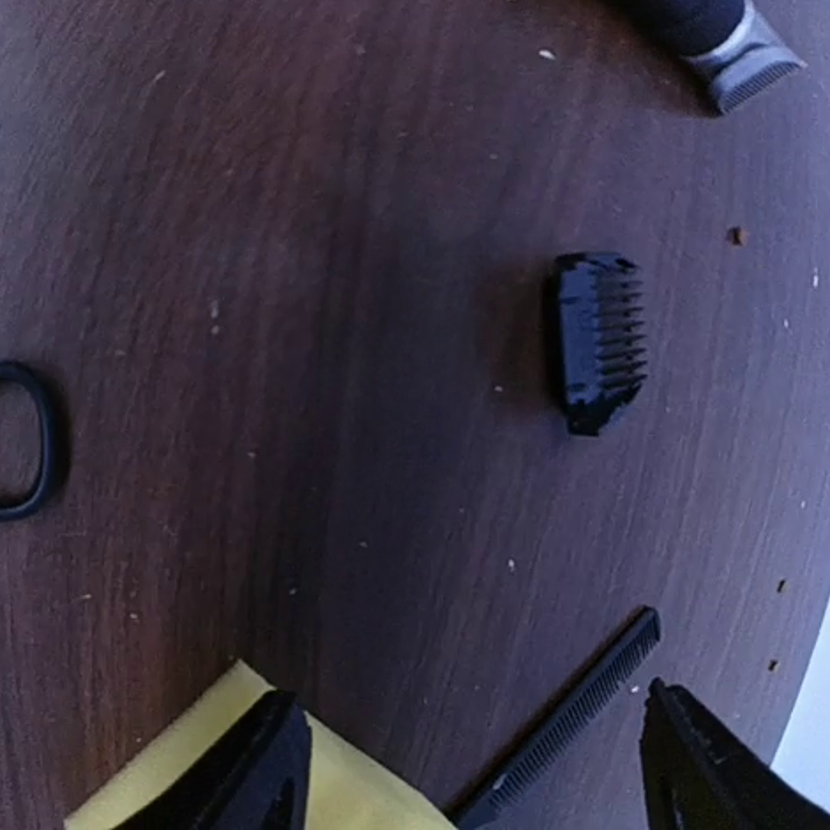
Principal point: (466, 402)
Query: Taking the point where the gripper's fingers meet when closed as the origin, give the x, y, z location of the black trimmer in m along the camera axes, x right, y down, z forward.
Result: [0.084, -0.190, 0.080]
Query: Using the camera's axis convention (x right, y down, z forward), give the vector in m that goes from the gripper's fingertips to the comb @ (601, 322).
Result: [0.040, -0.079, 0.087]
